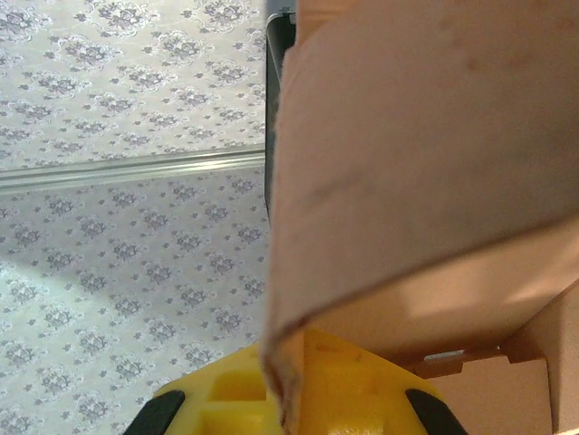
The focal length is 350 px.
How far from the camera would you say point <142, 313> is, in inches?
27.5 in
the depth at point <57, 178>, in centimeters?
75.3 cm
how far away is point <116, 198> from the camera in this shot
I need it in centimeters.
77.0 cm
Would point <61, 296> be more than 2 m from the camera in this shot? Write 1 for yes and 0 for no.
0
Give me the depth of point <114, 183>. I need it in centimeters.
78.0 cm
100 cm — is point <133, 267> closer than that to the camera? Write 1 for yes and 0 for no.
1
